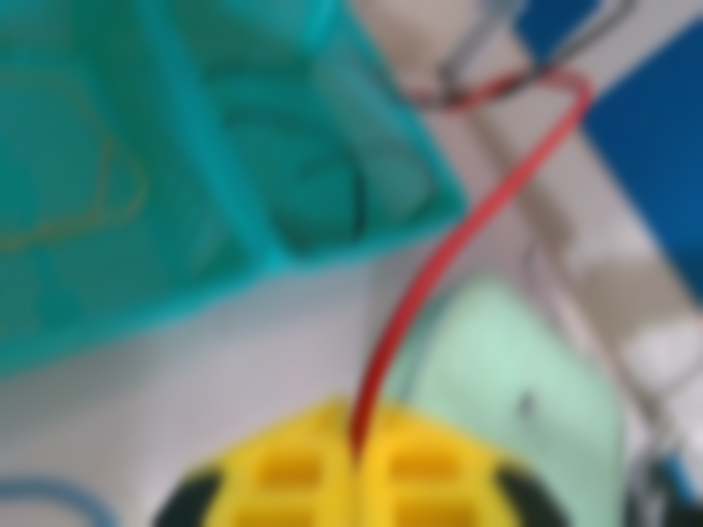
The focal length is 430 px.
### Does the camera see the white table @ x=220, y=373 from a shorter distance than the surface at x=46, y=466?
no

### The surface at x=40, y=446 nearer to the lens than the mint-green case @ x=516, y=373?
yes

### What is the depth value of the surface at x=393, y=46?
The depth is 29.5 inches.

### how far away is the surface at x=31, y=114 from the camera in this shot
Roughly 15.3 inches.

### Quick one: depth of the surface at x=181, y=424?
I'd say 13.5 inches.

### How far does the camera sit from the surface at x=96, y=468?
It's about 12.0 inches away.

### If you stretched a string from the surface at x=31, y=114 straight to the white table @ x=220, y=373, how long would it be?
Roughly 11.5 inches.

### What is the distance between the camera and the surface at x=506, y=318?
Close to 18.2 inches.

